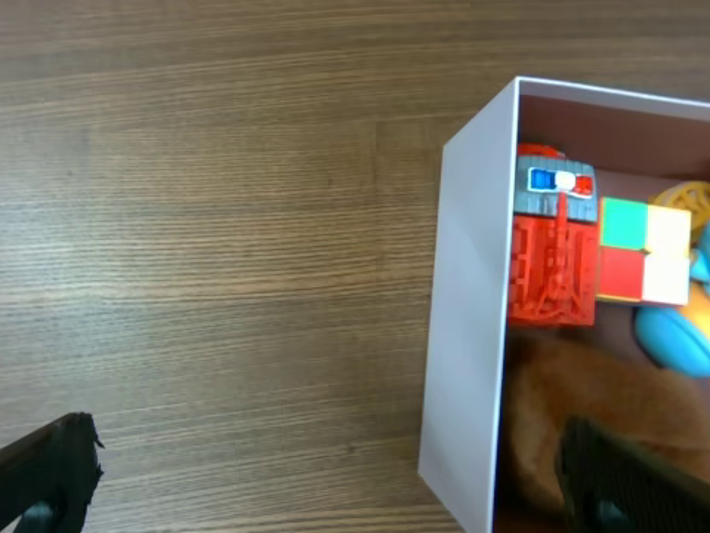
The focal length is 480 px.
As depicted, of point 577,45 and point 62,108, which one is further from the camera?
point 577,45

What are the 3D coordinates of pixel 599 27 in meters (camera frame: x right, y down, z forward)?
(0.155, -0.152, 0.311)

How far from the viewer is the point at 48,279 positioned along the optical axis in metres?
0.250

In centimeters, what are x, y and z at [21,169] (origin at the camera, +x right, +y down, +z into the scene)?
(-18.3, -5.3, 25.3)

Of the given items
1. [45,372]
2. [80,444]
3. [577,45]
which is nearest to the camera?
[80,444]

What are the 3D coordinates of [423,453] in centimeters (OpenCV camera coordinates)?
(3.8, 10.4, 26.7)

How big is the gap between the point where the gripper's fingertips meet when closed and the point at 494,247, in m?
0.129

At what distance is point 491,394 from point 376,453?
10.6 cm

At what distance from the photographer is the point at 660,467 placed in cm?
7.2

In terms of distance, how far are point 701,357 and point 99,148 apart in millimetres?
342

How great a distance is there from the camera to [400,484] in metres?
0.270

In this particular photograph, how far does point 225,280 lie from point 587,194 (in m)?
0.186

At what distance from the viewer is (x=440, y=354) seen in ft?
0.836

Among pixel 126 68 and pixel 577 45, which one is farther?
pixel 577 45

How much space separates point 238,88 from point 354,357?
0.551 feet

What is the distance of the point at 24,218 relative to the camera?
251mm

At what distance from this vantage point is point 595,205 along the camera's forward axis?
0.223 m

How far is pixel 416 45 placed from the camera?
29.2 cm

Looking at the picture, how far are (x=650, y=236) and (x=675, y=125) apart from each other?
5.3 centimetres

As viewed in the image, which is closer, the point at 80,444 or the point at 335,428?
the point at 80,444

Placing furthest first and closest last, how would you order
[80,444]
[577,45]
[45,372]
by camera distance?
[577,45] > [45,372] > [80,444]

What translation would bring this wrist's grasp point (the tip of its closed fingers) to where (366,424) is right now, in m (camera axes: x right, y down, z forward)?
(0.012, 0.054, 0.175)

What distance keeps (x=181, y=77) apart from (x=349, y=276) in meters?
0.149

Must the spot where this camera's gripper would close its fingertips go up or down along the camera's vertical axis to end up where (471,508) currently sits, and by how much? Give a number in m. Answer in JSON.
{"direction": "down", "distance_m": 0.065}

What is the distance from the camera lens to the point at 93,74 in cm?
26.3

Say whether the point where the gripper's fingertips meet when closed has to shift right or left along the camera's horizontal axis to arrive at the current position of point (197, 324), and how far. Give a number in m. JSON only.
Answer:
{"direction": "left", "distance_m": 0.081}

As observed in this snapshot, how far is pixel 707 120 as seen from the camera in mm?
224
